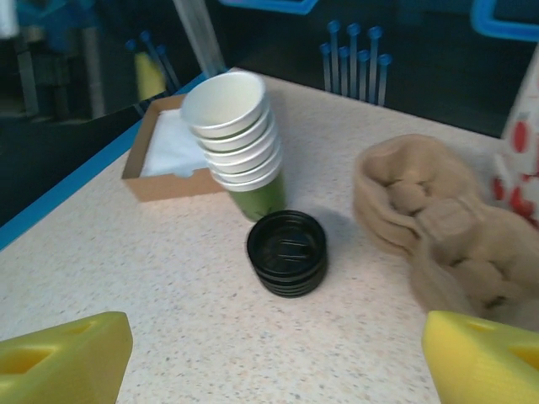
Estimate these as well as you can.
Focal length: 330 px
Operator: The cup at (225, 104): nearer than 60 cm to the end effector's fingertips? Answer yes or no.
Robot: Yes.
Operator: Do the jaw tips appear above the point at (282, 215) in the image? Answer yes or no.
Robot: No.
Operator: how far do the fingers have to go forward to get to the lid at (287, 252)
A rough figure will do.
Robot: The lid at (287, 252): 25 cm.
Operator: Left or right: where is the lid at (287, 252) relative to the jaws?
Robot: Looks like right.
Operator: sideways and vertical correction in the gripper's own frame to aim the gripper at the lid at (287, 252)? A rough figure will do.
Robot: You'd move 2 cm right and 14 cm down.
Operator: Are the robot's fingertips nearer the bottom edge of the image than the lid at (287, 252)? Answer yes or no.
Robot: Yes.
